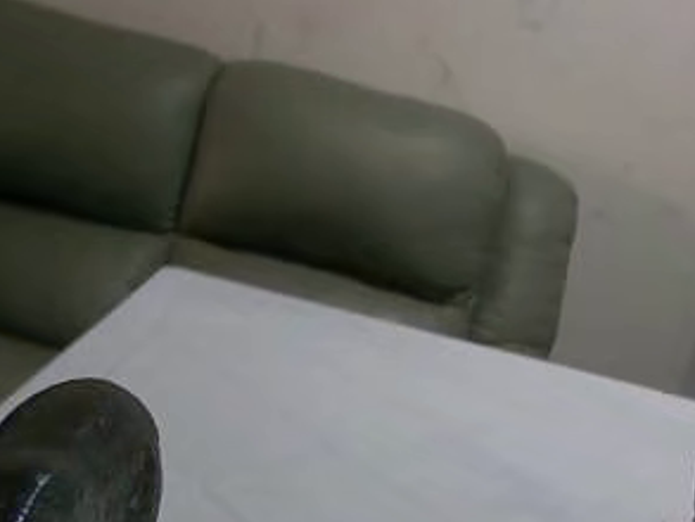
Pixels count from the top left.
From the camera, how far is the spot at pixel (155, 444)?
=> 10.2 cm
How far back from the spot at pixel (136, 454) is the spot at pixel (202, 402) along the optical axis?
=> 44.9 cm
the camera and the spot at pixel (96, 454) less than 19 cm apart? Answer yes or no.
=> yes
